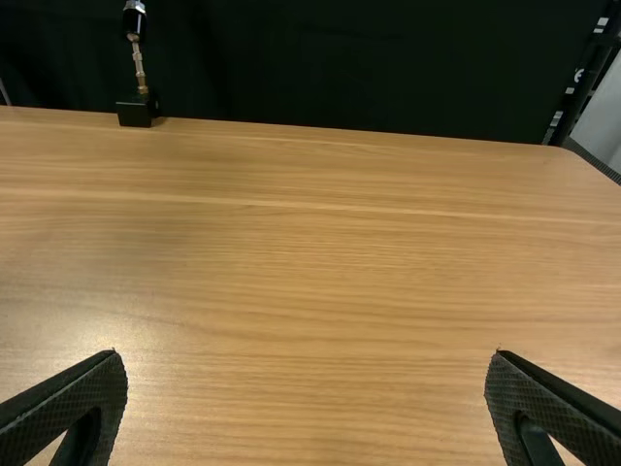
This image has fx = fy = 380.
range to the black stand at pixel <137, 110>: 54.1 centimetres
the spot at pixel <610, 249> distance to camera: 39.8 centimetres
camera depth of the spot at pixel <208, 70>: 73.6 centimetres
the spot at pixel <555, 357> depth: 27.9 centimetres
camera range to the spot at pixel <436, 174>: 50.7 centimetres
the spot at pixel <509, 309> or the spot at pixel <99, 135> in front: The spot at pixel <509, 309>
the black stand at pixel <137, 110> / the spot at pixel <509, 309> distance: 53.1 centimetres
